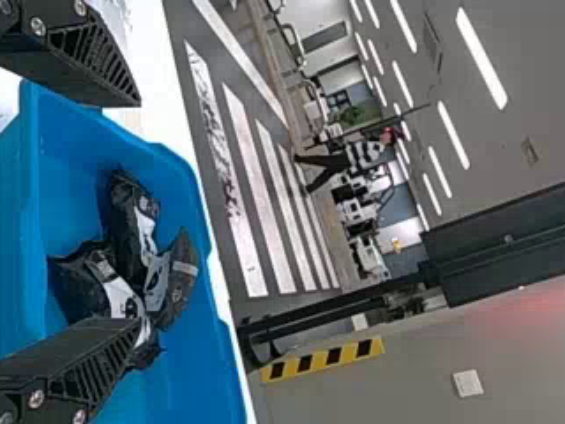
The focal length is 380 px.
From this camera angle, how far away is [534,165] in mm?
4063

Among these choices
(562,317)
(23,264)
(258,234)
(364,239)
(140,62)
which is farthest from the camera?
(364,239)

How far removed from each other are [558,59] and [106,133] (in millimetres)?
3764

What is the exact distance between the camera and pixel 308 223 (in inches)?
229.16

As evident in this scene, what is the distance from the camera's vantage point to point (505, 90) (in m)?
4.090

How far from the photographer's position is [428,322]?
2.330 metres

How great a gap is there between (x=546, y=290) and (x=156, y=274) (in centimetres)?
245.2

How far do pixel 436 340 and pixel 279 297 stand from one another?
149.5 cm

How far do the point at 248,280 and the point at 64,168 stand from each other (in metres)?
2.494

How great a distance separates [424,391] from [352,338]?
52.1 centimetres

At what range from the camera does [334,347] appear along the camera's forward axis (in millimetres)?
2417

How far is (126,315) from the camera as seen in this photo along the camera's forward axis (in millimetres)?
329

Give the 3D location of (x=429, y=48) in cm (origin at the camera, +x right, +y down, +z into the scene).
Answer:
(226.7, -251.7, 587.5)

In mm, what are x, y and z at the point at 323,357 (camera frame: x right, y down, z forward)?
(256, 904, 2378)

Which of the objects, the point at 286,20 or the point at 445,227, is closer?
the point at 445,227

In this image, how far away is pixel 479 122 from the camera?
202.93 inches

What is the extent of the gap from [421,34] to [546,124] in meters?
3.120

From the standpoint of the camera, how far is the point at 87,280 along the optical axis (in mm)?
308

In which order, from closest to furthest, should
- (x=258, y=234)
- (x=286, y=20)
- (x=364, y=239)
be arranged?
1. (x=258, y=234)
2. (x=286, y=20)
3. (x=364, y=239)

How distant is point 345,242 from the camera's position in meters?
7.920

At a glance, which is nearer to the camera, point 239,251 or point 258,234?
point 239,251

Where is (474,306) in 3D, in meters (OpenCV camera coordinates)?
(1.145, 0.566, 2.292)

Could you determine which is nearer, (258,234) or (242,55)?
(258,234)
